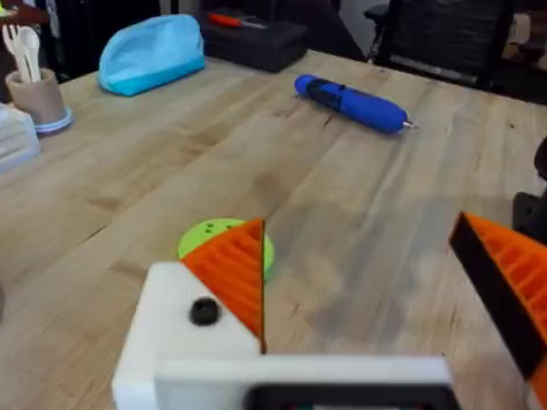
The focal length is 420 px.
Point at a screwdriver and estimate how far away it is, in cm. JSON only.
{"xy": [370, 109], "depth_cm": 63.9}
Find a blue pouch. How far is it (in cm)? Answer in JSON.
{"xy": [153, 51], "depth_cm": 70.0}
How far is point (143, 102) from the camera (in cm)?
66.3
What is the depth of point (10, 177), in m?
0.477
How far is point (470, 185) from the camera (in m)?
0.551
